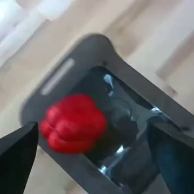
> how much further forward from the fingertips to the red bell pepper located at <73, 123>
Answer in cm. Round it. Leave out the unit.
7
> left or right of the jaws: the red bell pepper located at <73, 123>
left
